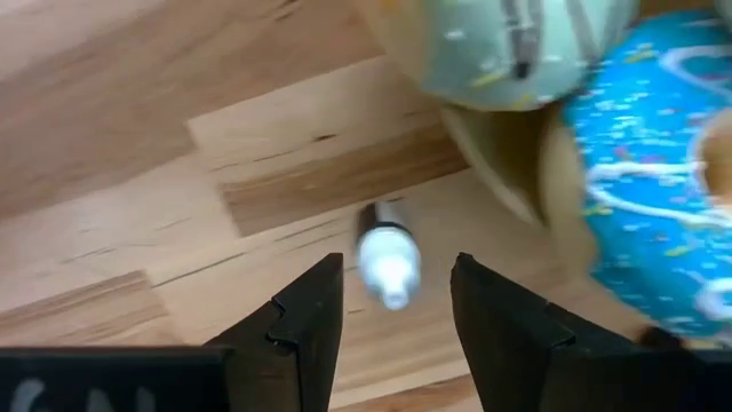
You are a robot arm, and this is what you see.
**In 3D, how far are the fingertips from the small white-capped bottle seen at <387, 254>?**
0.4 inches.

